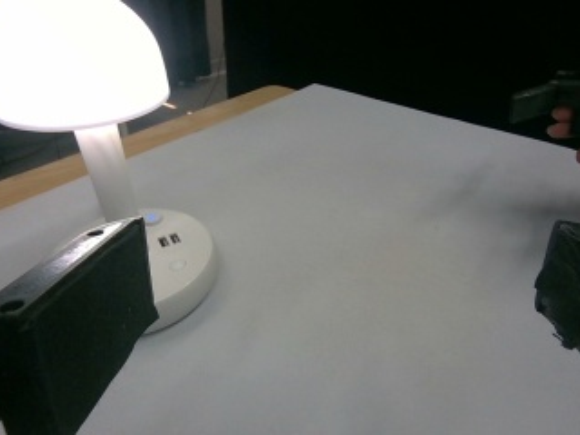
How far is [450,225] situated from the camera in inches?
14.69

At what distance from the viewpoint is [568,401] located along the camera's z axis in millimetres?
229

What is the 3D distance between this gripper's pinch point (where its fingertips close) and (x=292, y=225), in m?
0.256

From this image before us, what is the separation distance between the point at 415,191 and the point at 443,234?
0.253ft

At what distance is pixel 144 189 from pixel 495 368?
0.352m

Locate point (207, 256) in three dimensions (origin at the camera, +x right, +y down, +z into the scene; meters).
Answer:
(-0.060, 0.028, 0.289)

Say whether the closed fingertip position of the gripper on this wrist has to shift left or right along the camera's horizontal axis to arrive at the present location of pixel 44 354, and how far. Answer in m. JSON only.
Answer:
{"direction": "left", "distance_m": 0.052}

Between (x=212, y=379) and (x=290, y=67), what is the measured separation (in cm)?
93.2

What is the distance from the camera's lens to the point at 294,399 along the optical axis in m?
0.230

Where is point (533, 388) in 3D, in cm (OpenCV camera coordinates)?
(15.2, 10.7, 23.6)

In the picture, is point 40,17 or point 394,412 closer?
point 40,17

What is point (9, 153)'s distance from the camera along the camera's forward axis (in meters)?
1.818

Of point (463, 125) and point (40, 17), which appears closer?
point (40, 17)

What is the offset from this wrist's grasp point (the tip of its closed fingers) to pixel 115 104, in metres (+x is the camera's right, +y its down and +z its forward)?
(-0.100, -0.063, 0.084)

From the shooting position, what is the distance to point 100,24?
7.47 inches

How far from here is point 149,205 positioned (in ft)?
1.277

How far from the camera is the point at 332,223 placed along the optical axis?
372mm

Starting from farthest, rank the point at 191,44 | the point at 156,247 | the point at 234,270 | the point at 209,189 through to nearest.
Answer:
the point at 191,44 → the point at 209,189 → the point at 234,270 → the point at 156,247

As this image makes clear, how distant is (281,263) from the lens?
325 millimetres

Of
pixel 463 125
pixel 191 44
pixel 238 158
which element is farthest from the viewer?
pixel 191 44

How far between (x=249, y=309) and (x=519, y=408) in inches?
7.16

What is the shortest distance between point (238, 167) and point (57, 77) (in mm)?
278

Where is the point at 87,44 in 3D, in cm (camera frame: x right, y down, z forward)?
(-9.4, -8.1, 18.6)

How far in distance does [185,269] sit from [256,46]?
963mm

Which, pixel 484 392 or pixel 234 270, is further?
pixel 234 270

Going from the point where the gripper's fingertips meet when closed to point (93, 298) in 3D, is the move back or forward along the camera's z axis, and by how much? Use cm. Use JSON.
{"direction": "back", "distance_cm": 4.1}

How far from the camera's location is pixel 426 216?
0.384 m
